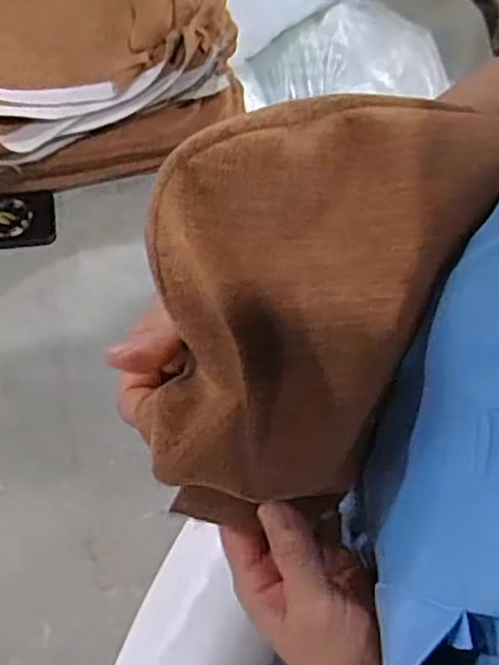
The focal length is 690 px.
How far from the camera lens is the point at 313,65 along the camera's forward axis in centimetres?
141.6

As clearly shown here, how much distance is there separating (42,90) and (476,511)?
2.366 feet

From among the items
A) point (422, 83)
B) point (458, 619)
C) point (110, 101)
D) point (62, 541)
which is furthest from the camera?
point (422, 83)

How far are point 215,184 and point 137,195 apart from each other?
61.2 centimetres

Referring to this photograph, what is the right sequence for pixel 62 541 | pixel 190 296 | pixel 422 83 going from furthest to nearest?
pixel 422 83 > pixel 62 541 > pixel 190 296

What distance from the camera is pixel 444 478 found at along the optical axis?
0.308 metres

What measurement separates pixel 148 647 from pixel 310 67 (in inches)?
47.31

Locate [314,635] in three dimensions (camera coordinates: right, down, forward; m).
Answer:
(0.034, 0.160, 0.360)

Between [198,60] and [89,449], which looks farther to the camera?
[198,60]

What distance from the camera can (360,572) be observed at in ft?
1.413

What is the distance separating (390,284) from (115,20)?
26.41 inches

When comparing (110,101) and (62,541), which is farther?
(110,101)

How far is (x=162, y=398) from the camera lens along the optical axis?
13.18 inches

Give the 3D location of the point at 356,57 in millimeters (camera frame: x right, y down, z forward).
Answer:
(215, -553, 1435)

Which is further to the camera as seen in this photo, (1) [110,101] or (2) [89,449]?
(1) [110,101]

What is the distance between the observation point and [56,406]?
74.6 cm

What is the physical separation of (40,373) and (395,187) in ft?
1.745

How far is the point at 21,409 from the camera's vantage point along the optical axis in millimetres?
736

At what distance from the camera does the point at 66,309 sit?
805 millimetres

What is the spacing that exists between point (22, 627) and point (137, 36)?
2.146ft

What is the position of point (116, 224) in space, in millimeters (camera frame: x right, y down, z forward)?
(-169, -137, 886)

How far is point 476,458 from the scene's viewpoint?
11.46 inches

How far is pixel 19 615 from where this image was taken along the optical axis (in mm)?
623
